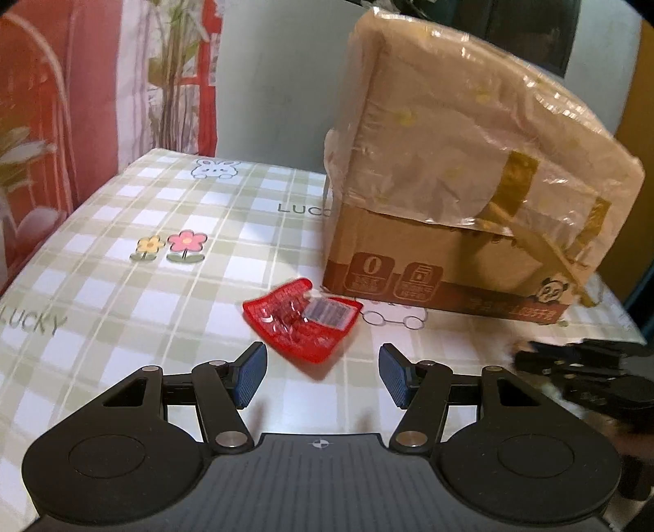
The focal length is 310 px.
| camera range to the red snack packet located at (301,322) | 23.2 centimeters |
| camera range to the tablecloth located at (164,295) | 23.3 centimeters |
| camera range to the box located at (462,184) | 18.9 centimeters |
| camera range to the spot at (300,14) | 89.2 centimeters |
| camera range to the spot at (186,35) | 43.6 centimeters |
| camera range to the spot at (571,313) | 32.0 centimeters |
